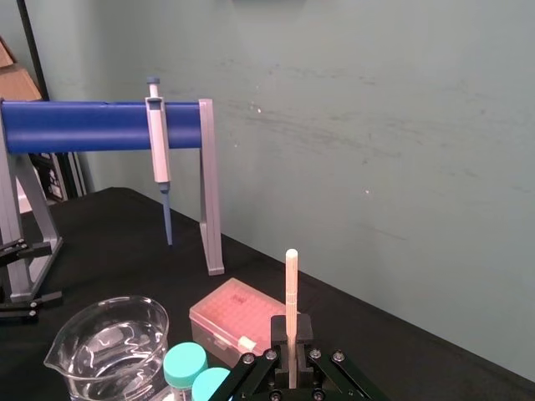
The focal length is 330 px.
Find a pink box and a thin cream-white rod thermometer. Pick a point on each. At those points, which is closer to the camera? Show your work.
Pink box: pixel (231, 319), depth: about 39.6 cm
Thin cream-white rod thermometer: pixel (288, 333), depth: about 15.3 cm
Compare the depths: 15.3 < 39.6
Closer: thin cream-white rod thermometer
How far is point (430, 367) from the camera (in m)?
0.408
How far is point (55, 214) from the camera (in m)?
0.715
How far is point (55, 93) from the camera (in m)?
1.530
